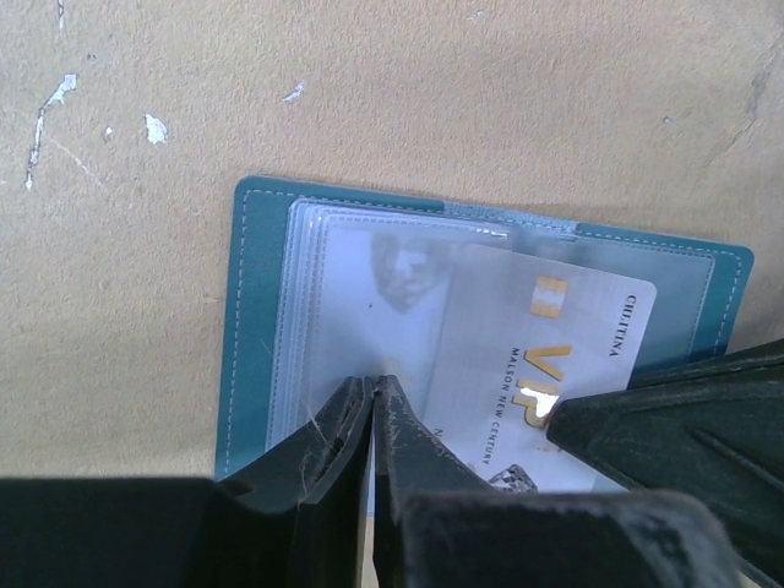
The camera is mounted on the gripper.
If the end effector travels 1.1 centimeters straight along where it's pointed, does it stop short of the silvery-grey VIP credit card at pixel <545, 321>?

Yes

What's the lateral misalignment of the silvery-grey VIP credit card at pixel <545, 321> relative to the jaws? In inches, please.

right by 2.1

